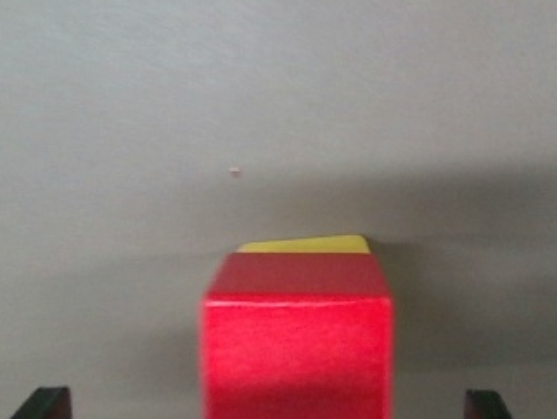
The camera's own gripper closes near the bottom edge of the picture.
Prompt: Could you tell me the side and height adjustment to line the gripper up with the yellow cube seen at (x=301, y=244)?
Response: Right: 0.6 cm / up: 1.5 cm.

Prompt: What distance is the red block seen at (x=294, y=376) from the robot's fingertips?
Response: 1.8 cm.

Prompt: From this vantage point, how far off is the yellow cube seen at (x=301, y=244)?
Response: 26.9 cm.

